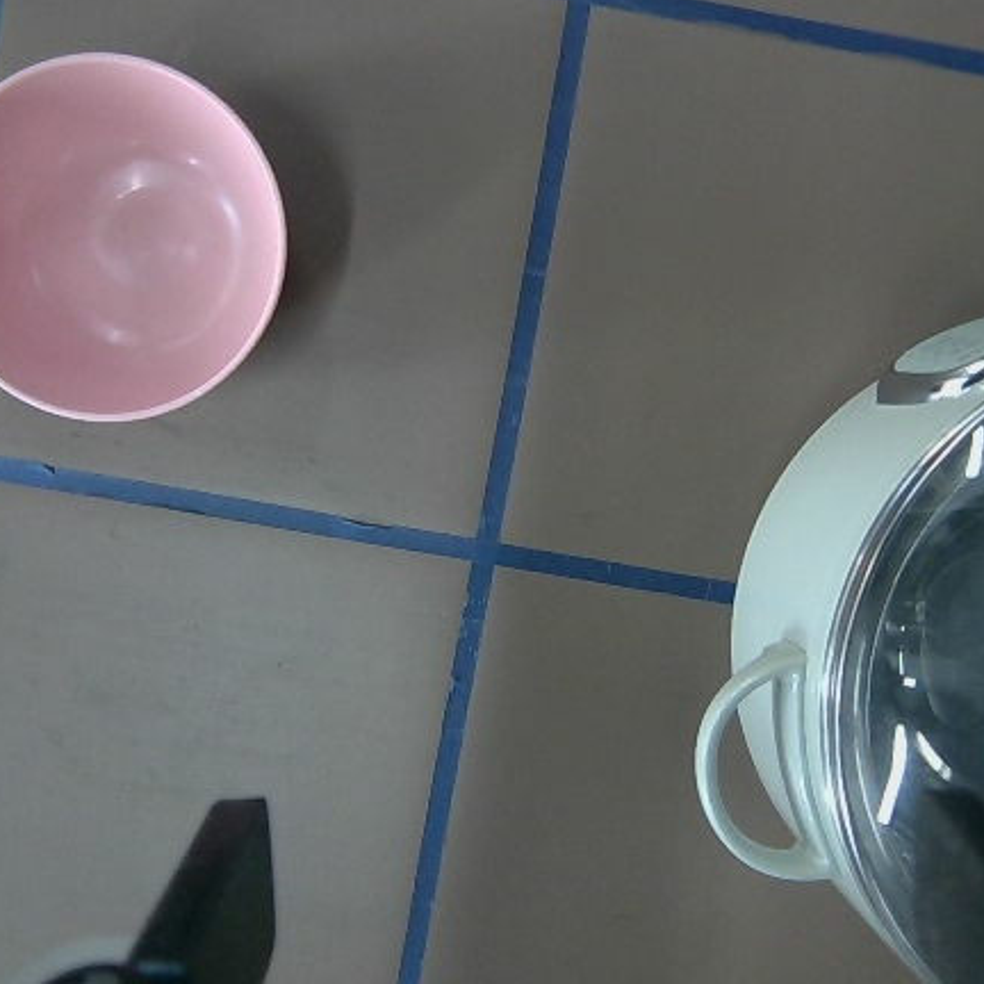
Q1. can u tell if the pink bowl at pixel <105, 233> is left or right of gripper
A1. left

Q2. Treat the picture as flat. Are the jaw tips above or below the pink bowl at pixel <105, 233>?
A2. below

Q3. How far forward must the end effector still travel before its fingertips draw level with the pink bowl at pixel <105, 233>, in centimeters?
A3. 28.7 cm

